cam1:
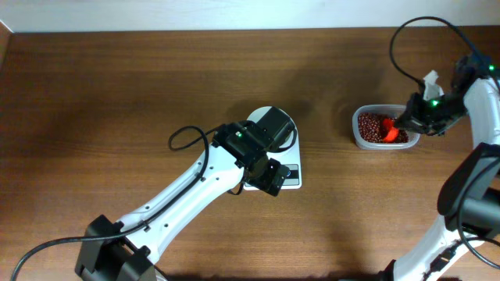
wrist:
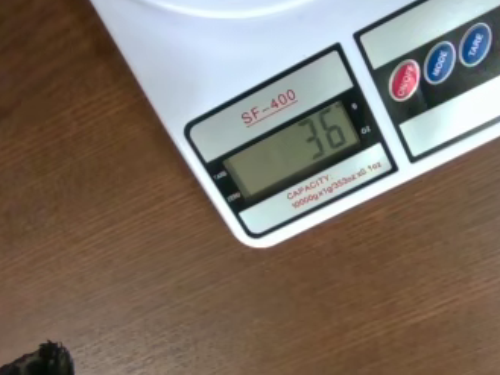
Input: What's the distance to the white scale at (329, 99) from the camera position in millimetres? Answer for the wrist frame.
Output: The camera is 188 millimetres from the white scale at (329, 99).
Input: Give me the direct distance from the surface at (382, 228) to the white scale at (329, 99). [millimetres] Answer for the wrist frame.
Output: It comes to 67 millimetres.
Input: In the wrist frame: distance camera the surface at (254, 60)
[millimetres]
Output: 186 millimetres or so.
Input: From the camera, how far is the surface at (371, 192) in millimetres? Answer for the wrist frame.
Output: 199 millimetres or so.
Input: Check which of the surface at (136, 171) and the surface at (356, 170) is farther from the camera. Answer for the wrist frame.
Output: The surface at (136, 171) is further.
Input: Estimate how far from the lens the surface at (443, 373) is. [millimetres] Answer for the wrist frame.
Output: 231 millimetres.
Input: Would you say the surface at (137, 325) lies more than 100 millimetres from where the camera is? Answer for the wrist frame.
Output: Yep.
